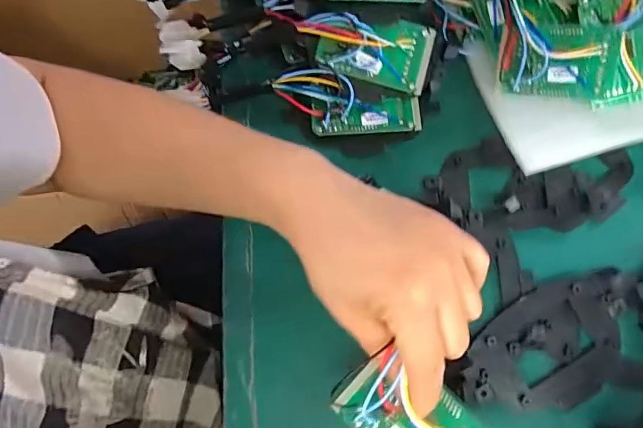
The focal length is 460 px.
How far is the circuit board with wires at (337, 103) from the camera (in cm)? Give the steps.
Edge pixels: (287, 103), (418, 99)
Physical span ≈ 9.7 cm
Apparent span = sqrt((418 - 287)^2 + (103 - 99)^2) = 131 px
Distance from the camera = focal length * physical span / apparent span = 460 * 9.7 / 131 = 34.1 cm
